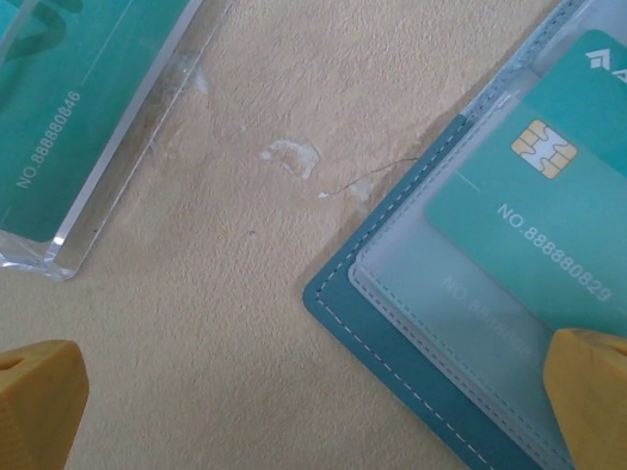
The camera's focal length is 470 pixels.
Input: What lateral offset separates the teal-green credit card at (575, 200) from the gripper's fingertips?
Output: right: 55 millimetres
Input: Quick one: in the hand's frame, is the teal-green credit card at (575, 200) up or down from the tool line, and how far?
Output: up: 27 millimetres
